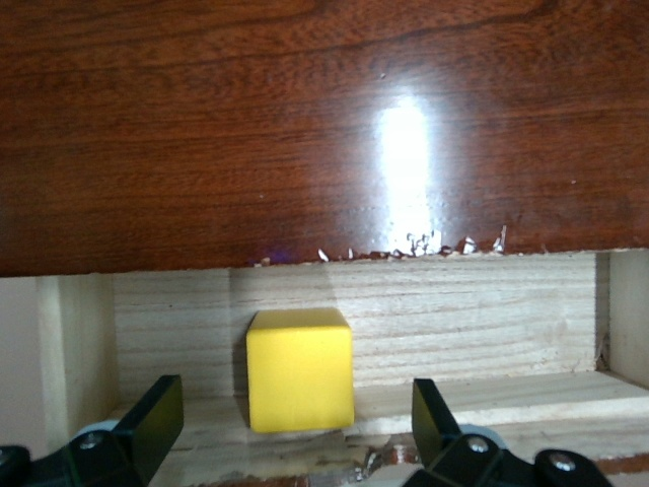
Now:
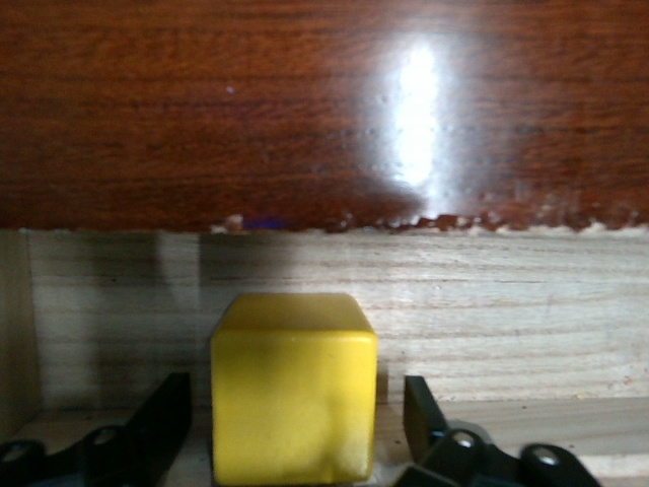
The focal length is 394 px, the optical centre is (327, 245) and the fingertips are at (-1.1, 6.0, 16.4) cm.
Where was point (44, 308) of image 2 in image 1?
[122, 328]
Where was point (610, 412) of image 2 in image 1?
[530, 383]
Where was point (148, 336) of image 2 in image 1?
[195, 345]
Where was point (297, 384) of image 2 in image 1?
[301, 362]
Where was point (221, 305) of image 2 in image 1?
[246, 320]
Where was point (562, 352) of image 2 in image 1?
[493, 342]
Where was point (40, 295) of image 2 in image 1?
[119, 319]
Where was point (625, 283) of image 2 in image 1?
[533, 289]
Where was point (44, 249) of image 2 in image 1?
[123, 286]
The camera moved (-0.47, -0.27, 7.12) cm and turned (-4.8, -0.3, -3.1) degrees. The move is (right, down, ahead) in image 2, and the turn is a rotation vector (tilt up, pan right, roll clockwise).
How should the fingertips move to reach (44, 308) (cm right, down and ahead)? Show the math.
Same point in image 1: (122, 328)
Lens distortion: small
Without the rotation = (122, 328) rotated by (4.8, 0.3, 3.1) degrees = (124, 283)
Parallax in x = 124 - 44 = 80 px
Pixels from centre = 124 - 327 = -203 px
Depth = (focal length * move right - pixels from centre * move ahead) / parallax = (394 * (-0.47) - (-203) * 7.12) / 80 = (-185.18 - (-1445.36)) / 80 = 1260.18 / 80 = 15.8 cm
Right of the camera ≈ -11.5 cm
Down from the camera ≈ 2.6 cm
From the fingertips = (right, down, depth) - fingertips = (-11.5, 2.6, 15.8) - (-1.1, 6.0, 16.4) = (-10.4, -3.4, -0.6) cm
Between the fingers? no
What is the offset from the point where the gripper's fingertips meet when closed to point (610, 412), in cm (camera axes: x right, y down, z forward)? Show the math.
Same point in image 1: (530, 383)
Lens distortion: small
Without the rotation = (530, 383) rotated by (4.8, 0.3, 3.1) degrees = (521, 358)
Parallax in x = 521 - 610 = -89 px
Pixels from centre = 521 - 327 = 194 px
Depth = (focal length * move right - pixels from centre * move ahead) / parallax = (394 * (-0.47) - 194 * 7.12) / (-89) = (-185.18 - 1381.28) / (-89) = -1566.46 / (-89) = 17.6 cm
Right of the camera ≈ 12.9 cm
Down from the camera ≈ 7.5 cm
From the fingertips = (right, down, depth) - fingertips = (12.9, 7.5, 17.6) - (-1.1, 6.0, 16.4) = (14.0, 1.5, 1.2) cm
Between the fingers? no
